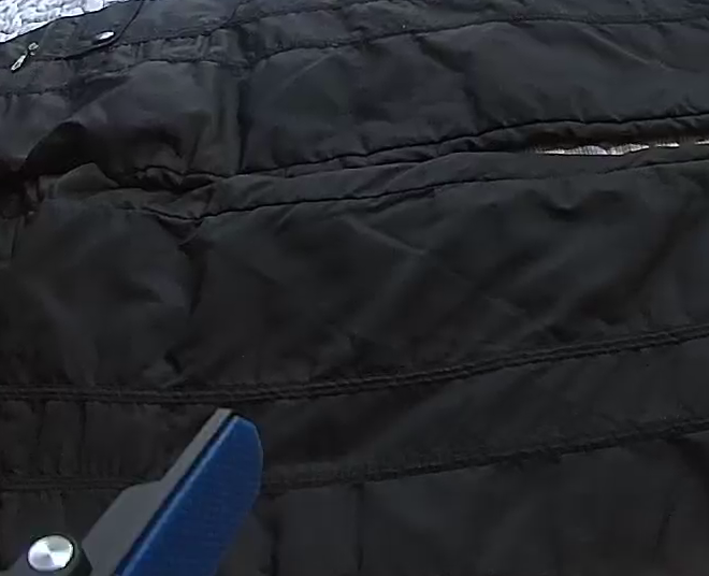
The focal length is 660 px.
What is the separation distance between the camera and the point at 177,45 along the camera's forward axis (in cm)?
41.1

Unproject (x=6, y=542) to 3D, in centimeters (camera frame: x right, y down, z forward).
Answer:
(-16.9, 11.7, 26.1)

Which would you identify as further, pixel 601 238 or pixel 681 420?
pixel 601 238

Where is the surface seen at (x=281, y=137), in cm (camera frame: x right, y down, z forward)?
(-4.1, -7.9, 34.8)

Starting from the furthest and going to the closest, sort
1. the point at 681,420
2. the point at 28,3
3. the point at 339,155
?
the point at 28,3 > the point at 339,155 > the point at 681,420

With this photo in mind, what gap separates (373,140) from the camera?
1.093 feet

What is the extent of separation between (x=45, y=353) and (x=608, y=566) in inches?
10.55

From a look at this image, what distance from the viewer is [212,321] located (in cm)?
29.8

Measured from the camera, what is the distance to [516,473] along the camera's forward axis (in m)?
0.23

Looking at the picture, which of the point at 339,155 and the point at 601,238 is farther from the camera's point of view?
the point at 339,155

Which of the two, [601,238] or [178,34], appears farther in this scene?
[178,34]

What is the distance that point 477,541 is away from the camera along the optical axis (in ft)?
0.74

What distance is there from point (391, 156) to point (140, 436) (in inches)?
7.09

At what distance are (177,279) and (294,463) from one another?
0.351 ft

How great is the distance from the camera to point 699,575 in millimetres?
200

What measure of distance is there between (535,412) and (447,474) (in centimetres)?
4.2

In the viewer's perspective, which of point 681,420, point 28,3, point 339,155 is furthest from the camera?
point 28,3

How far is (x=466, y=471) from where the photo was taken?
24.1 cm

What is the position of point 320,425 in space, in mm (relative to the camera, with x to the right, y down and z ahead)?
(-15, 55, 266)

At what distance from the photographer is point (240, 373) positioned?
0.28 meters

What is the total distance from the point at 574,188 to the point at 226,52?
24.0 centimetres

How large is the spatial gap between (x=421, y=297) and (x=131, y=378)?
0.455 feet

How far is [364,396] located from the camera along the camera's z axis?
10.50 inches
